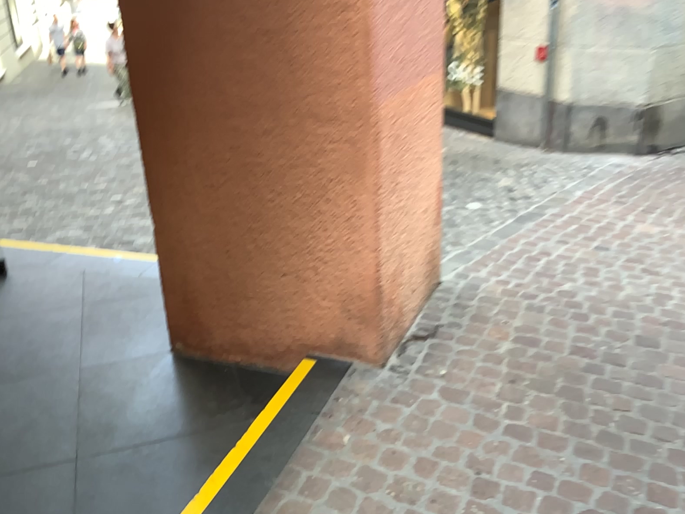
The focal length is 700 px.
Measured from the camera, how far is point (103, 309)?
3.54m

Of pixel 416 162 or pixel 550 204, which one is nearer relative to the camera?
pixel 416 162

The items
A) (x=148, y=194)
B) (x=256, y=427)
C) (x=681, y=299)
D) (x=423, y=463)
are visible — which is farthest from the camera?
(x=681, y=299)

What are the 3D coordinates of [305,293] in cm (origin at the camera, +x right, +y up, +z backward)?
(-14, -14, -266)

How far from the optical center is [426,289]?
132 inches

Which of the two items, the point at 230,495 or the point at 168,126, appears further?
the point at 168,126

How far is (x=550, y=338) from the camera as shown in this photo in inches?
118

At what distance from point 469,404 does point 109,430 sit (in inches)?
52.4

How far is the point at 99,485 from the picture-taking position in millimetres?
2338

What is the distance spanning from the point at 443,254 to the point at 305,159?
164cm

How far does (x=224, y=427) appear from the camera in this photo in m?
2.60

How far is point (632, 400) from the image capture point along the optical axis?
8.37 feet

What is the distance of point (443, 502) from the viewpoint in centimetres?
204

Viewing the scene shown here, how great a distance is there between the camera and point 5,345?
10.6 ft

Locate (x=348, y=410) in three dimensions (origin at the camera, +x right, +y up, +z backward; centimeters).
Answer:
(2, -54, -248)

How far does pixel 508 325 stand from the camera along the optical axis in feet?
10.3

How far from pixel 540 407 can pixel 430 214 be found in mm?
1137

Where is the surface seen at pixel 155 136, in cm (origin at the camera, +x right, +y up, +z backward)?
(-71, 46, -262)

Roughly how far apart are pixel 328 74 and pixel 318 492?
131cm

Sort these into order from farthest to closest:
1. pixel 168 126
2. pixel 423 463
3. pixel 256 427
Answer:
pixel 168 126, pixel 256 427, pixel 423 463

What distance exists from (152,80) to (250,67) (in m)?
0.41

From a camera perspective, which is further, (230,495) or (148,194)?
(148,194)

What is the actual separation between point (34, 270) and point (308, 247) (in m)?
2.21
